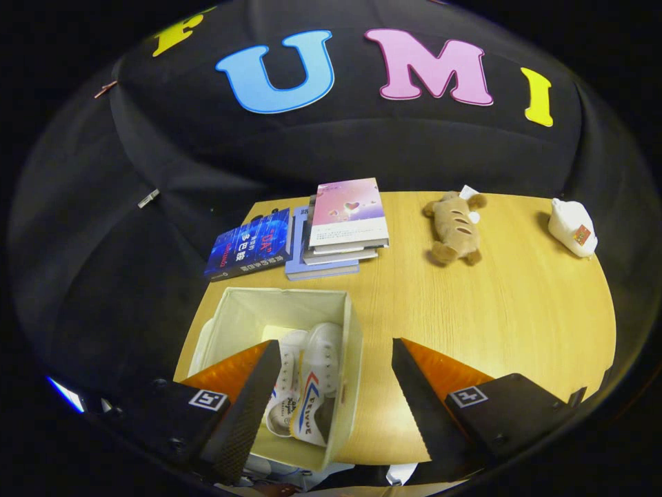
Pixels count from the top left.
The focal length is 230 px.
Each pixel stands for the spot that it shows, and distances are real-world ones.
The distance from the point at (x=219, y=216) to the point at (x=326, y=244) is 68.7 cm.
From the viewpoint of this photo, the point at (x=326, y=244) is 43.4 cm away.
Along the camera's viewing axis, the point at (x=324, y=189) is 59.1 cm out.
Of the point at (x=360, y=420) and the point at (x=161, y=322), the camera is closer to the point at (x=360, y=420).
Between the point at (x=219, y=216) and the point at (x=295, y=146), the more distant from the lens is the point at (x=219, y=216).
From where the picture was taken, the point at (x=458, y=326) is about 34.7 cm away.
